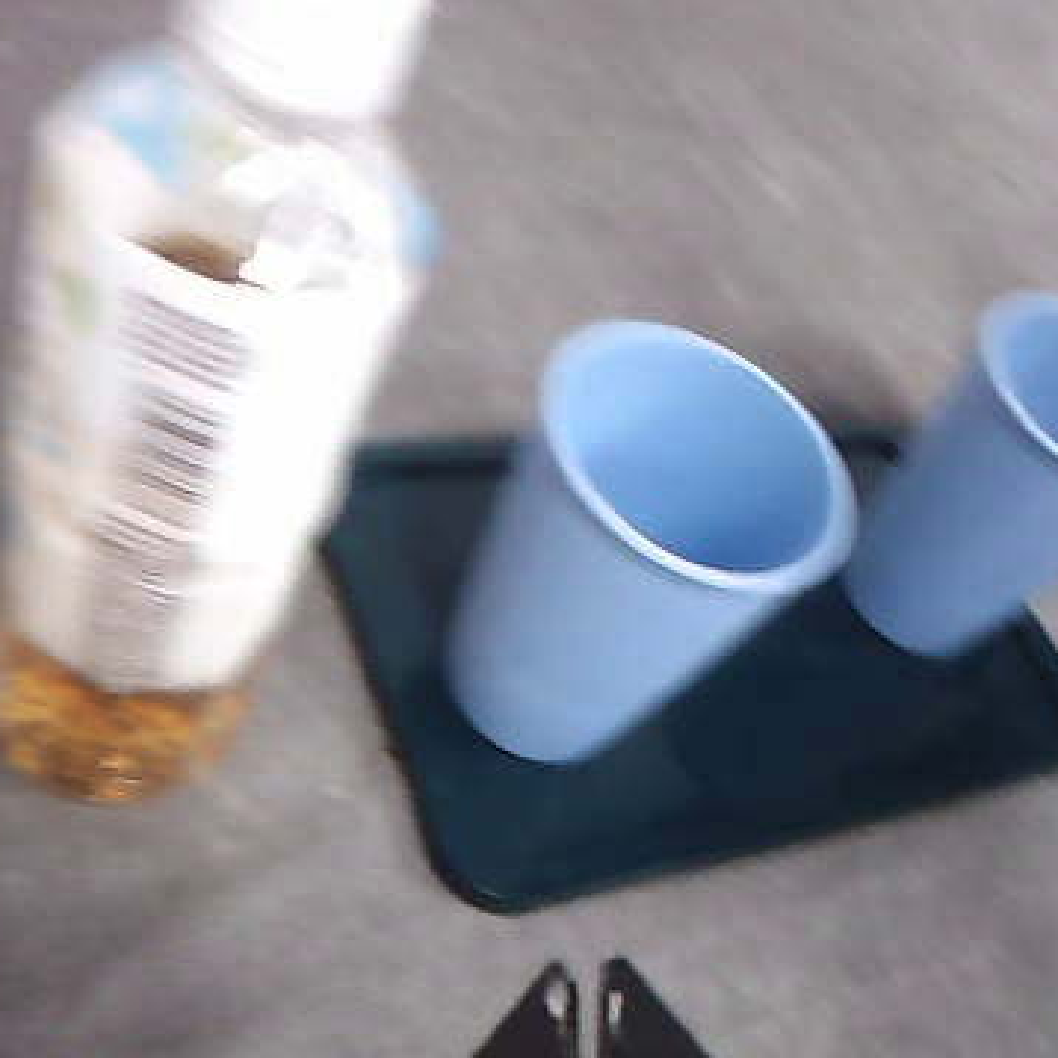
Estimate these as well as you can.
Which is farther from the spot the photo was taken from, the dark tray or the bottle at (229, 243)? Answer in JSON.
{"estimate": "dark tray"}
